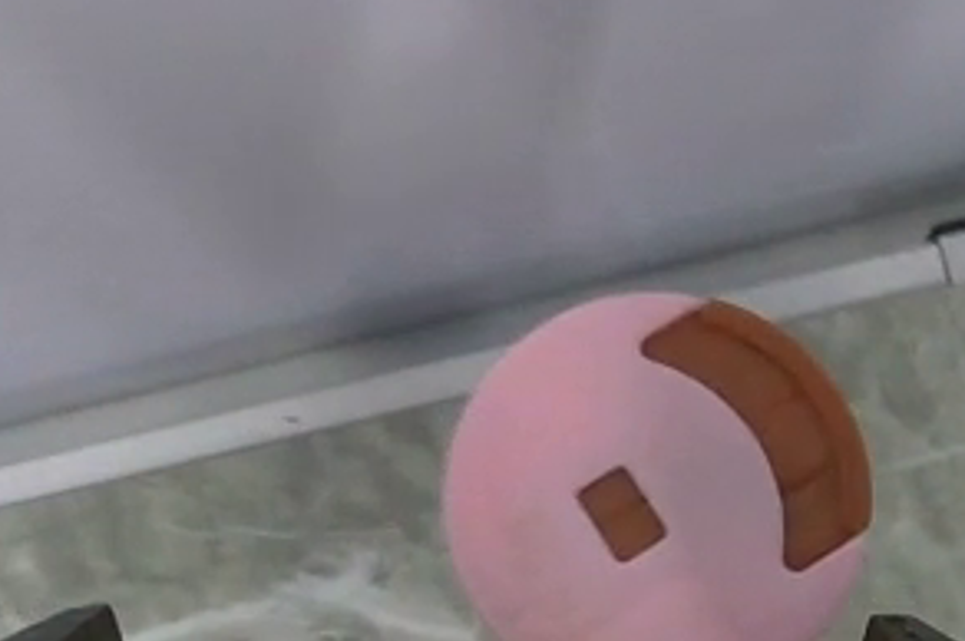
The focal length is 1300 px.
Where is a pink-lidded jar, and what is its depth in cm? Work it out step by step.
Position in the image: (656, 513)
Opposite edges: (447, 536), (864, 536)
Size in the image = 864 - 447 = 417 px
Actual size ≈ 4.5 cm
Distance = focal length · actual size / size in the image = 1300 · 4.5 / 417 = 14.0 cm
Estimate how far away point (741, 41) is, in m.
0.22
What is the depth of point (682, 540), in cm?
13.9
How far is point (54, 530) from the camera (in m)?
0.26
